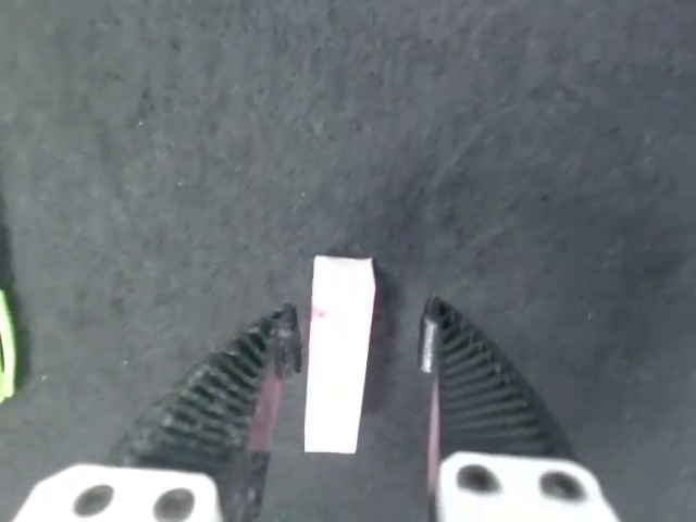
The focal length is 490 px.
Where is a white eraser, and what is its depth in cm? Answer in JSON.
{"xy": [337, 353], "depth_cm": 12.7}
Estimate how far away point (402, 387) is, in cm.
15.9
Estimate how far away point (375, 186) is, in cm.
13.3
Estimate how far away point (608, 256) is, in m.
0.143
